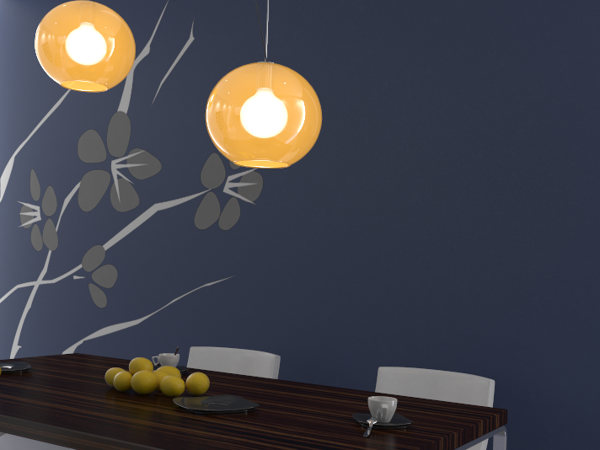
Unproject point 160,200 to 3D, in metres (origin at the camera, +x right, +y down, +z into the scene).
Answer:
(-0.86, -0.15, 4.59)

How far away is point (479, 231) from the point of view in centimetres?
348

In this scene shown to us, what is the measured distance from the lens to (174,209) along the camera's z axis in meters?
4.52

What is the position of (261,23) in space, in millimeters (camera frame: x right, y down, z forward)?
(-218, -1142, 4262)

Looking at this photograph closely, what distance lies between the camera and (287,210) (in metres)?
4.07

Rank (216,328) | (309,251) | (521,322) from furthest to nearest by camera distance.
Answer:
(216,328), (309,251), (521,322)

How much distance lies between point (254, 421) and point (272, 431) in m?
0.13

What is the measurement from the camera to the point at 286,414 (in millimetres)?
2176

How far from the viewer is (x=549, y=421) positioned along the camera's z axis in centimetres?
325

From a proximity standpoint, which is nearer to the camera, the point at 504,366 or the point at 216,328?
the point at 504,366

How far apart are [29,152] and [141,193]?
46.0 inches

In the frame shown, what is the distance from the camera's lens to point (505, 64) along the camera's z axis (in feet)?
11.4

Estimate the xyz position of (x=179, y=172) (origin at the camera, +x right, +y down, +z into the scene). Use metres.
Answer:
(-0.73, -0.32, 4.52)

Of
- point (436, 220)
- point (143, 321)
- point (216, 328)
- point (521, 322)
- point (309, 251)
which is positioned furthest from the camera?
point (143, 321)

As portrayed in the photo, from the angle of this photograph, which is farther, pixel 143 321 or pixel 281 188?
pixel 143 321

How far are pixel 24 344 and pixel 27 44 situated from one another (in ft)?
7.03

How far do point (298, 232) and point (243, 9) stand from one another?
1357 mm

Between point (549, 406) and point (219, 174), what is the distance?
2.19 meters

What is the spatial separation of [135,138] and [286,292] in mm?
1507

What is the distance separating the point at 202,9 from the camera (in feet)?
14.8

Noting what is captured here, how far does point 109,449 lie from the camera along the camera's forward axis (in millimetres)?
1786

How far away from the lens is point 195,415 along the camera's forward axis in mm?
2100

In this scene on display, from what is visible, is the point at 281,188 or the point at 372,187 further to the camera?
the point at 281,188
